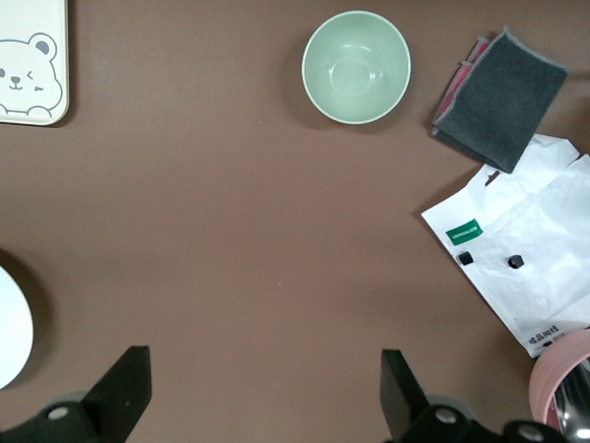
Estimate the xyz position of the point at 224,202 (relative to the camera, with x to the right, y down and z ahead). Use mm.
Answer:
(-92, -25, 518)

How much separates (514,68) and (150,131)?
45.8 cm

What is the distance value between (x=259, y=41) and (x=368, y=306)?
37.4 centimetres

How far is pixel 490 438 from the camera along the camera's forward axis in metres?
0.103

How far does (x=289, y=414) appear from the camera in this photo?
1.887 feet

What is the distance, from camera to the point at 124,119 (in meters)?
0.499

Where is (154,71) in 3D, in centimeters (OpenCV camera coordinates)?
(-17.6, -18.8, 48.8)

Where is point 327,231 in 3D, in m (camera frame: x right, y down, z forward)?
(0.043, 0.013, 0.523)

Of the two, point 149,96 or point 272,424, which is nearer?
point 149,96

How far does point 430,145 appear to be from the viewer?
50.1 cm

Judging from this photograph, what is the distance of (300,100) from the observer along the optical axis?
0.492m

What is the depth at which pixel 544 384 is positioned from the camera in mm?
488

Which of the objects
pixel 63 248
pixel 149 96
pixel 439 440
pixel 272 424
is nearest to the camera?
pixel 439 440

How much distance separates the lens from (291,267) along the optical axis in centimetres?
53.3

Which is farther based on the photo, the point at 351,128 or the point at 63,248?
the point at 63,248

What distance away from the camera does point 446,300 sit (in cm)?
54.0

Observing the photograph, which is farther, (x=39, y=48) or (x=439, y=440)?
(x=39, y=48)

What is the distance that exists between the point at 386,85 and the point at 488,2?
164 millimetres

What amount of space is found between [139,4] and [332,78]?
253 millimetres

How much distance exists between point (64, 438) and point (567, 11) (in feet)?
2.034

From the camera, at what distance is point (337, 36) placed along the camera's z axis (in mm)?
448

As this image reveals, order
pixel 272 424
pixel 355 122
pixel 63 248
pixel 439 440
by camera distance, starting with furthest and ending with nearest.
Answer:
1. pixel 272 424
2. pixel 63 248
3. pixel 355 122
4. pixel 439 440

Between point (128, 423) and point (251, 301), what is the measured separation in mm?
414
